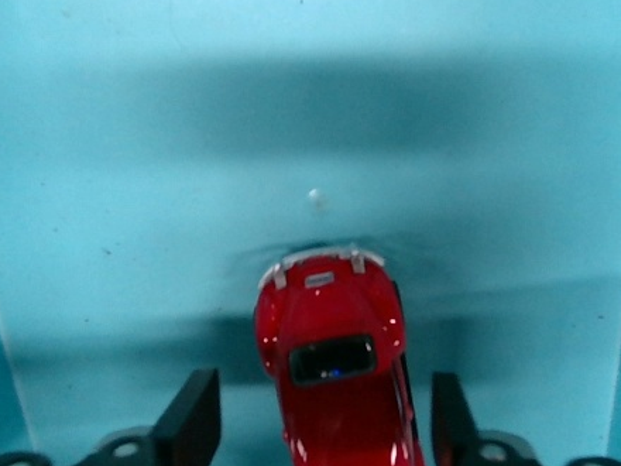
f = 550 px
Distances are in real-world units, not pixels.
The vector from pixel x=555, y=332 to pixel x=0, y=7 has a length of 209 mm.
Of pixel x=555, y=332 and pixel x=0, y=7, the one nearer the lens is pixel x=0, y=7.
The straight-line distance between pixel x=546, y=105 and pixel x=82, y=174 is 149 mm.
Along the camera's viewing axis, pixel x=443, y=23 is 158 mm out.
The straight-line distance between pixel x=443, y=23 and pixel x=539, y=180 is 61 mm.
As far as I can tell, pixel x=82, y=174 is 177 mm from the camera.
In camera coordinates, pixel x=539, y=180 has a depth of 176 mm.
